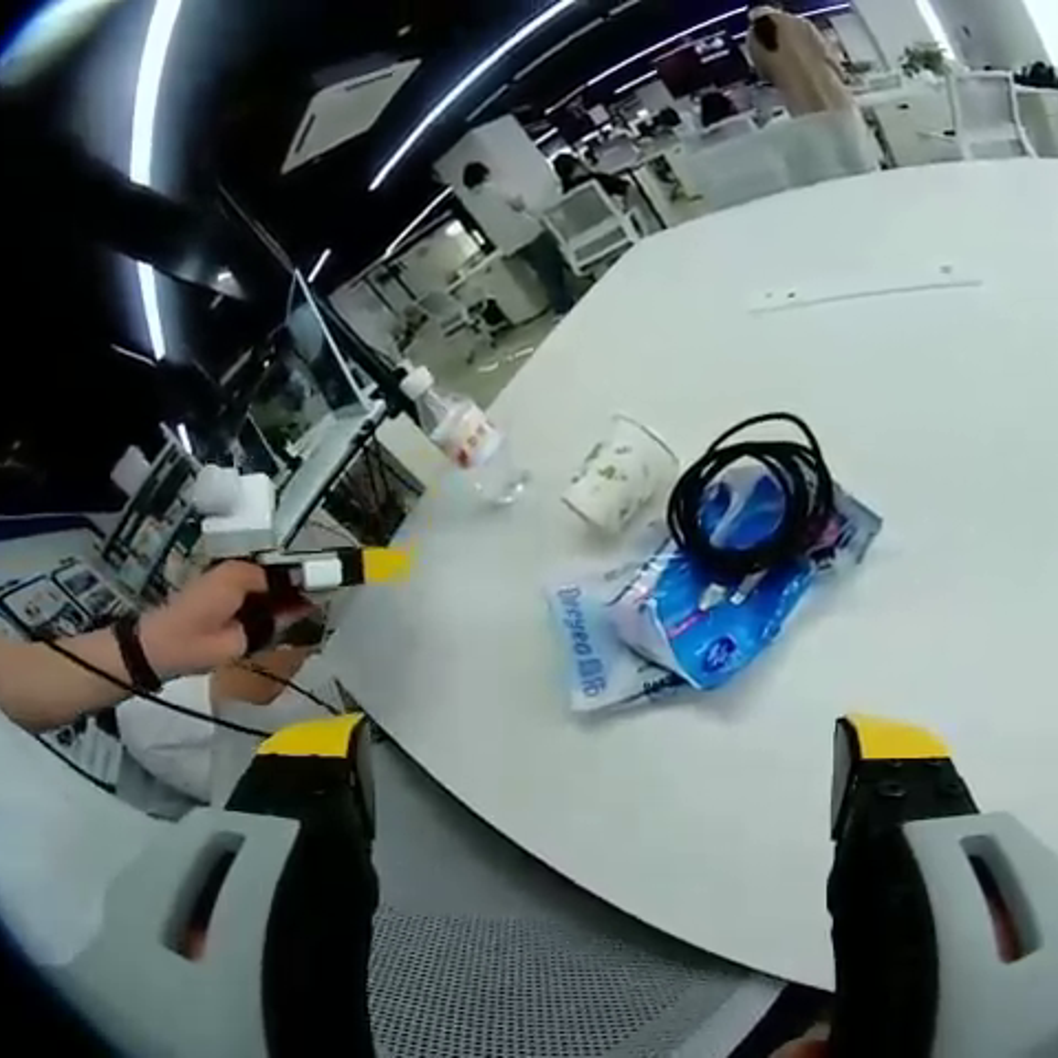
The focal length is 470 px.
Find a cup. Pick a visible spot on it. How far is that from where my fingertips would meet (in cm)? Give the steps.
Where the fingertips would meet: pixel (628, 706), depth ≈ 12.8 cm
Cup: pixel (629, 463), depth ≈ 34.6 cm
Ahead = object depth - fingertip depth = 34.6 - 12.8 = 21.8 cm
Right of the fingertips ≈ 1.8 cm
Down from the fingertips ≈ -9.4 cm
Total distance = √(ahead² + right² + down²) = √(21.8² + 1.8² + (-9.4)²) = 23.8 cm
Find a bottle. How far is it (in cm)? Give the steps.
Position in the image: (452, 419)
Opposite edges: (443, 451), (485, 415)
Size in the image = √((485 - 443)² + (451 - 415)²) = 55 px
True size ≈ 5.6 cm
Depth = focal length · true size / size in the image = 470 · 5.6 / 55 = 47.9 cm
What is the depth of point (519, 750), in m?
0.288
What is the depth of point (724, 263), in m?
0.661
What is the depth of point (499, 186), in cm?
307.5
